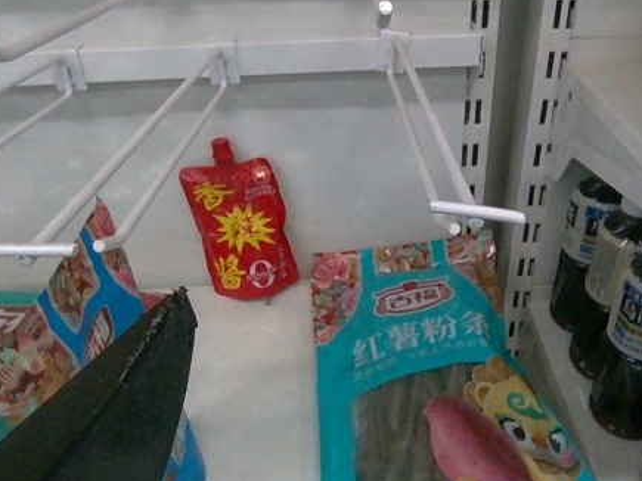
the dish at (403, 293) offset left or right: not visible
